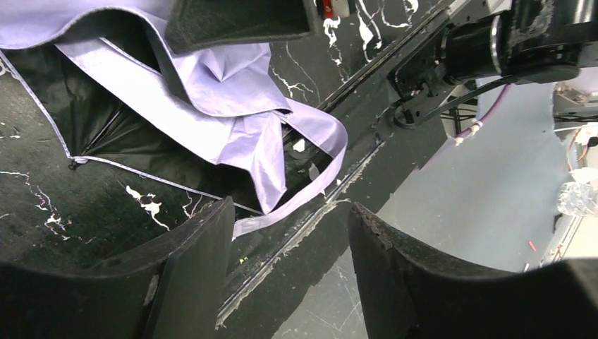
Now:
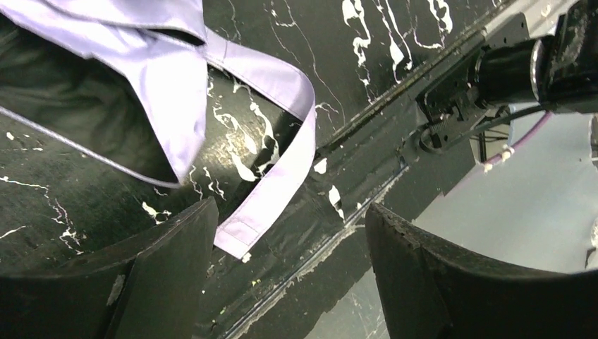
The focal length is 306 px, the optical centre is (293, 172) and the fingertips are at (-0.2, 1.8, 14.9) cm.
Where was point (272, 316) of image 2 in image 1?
[261, 292]
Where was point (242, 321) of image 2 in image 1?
[232, 298]
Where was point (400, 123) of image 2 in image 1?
[374, 101]
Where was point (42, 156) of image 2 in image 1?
[20, 143]
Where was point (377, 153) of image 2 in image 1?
[353, 131]
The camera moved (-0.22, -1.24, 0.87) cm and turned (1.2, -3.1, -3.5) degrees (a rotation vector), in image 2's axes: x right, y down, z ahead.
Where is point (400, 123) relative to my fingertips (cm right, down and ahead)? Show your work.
In image 1: (374, 101)
Lens distortion: small
Without the rotation = (374, 101) rotated by (-1.2, 3.1, 3.5) degrees = (396, 112)
Shift in y = 112 - 123 = -11 px
Pixels from centre = 112 - 172 = -60 px
Depth = (focal length · move down - pixels from centre · move ahead) / shift = (306 · (-1.24) - (-60) · 0.87) / (-11) = (-379.44 - (-52.2)) / (-11) = -327.24 / (-11) = 29.7 cm
Right of the camera = (x - centre x) · depth / focal length = (400 - 293) · 29.7 / 306 = 10.4 cm
Down from the camera = (y - centre y) · depth / focal length = (123 - 172) · 29.7 / 306 = -4.8 cm
Offset = (right, down, depth) - fingertips = (10.4, -4.8, 29.7) - (-0.2, 1.8, 14.9) = (10.6, -6.6, 14.8) cm
Between the fingers? no
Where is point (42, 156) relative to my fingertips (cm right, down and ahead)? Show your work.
In image 1: (20, 143)
Lens distortion: small
Without the rotation = (20, 143) rotated by (-1.2, 3.1, 3.5) degrees = (51, 135)
Shift in y = 135 - 156 = -21 px
Pixels from centre = 135 - 172 = -37 px
Depth = (focal length · move down - pixels from centre · move ahead) / shift = (306 · (-1.24) - (-37) · 0.87) / (-21) = (-379.44 - (-32.19)) / (-21) = -347.25 / (-21) = 16.5 cm
Right of the camera ≈ -13.8 cm
Down from the camera ≈ -0.9 cm
Offset = (right, down, depth) - fingertips = (-13.8, -0.9, 16.5) - (-0.2, 1.8, 14.9) = (-13.6, -2.7, 1.6) cm
Between the fingers? no
